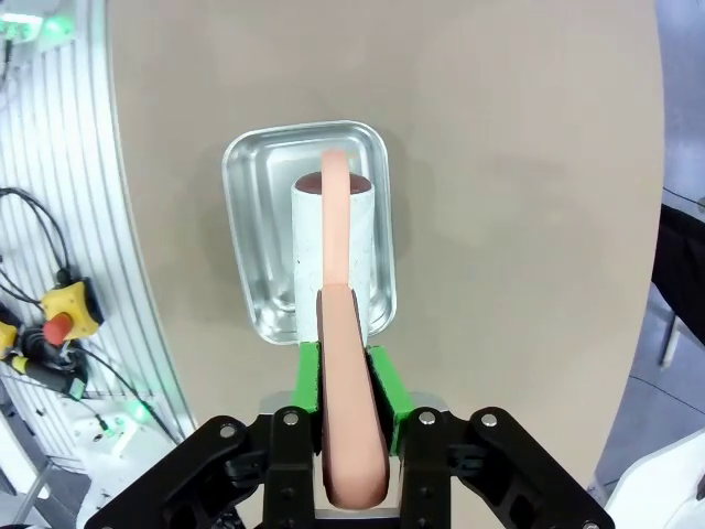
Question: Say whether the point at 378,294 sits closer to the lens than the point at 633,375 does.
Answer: yes

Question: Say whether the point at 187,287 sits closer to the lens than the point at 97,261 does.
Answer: yes

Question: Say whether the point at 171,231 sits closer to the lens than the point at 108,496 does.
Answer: yes

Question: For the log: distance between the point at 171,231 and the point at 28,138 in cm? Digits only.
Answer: 37.2

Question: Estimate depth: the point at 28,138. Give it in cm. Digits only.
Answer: 44.0

